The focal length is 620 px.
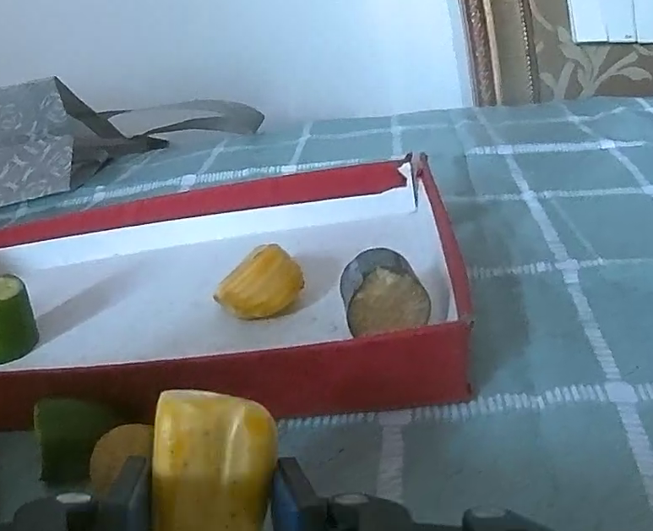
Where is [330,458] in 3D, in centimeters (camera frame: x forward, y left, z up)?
(21.2, -0.3, -6.6)

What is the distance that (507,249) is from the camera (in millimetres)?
340

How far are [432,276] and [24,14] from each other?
0.78 m

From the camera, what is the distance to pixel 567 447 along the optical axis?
19.9cm

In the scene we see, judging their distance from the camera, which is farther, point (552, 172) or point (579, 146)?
point (579, 146)

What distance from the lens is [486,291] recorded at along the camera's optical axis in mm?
302

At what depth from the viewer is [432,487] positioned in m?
0.19

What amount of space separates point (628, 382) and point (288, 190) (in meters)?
0.24

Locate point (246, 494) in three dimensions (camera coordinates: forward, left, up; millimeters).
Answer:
(123, 16, -47)

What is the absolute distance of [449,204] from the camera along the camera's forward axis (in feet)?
1.34

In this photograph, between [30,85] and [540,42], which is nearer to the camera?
[30,85]

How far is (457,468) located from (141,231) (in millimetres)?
276

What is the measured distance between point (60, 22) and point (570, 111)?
680 millimetres

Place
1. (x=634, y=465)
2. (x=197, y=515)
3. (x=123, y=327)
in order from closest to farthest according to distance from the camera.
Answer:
1. (x=197, y=515)
2. (x=634, y=465)
3. (x=123, y=327)

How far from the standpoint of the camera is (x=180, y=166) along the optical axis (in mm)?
605

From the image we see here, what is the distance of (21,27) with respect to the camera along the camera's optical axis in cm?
80.3

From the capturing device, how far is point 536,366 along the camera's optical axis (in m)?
0.24

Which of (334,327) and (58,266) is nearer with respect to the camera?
(334,327)

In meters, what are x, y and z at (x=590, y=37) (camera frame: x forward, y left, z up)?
(0.678, -0.325, 0.273)

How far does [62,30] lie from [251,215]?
60.5cm

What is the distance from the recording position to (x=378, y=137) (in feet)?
1.92

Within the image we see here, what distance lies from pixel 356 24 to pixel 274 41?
0.11 meters

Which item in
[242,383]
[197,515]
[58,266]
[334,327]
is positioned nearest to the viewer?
[197,515]
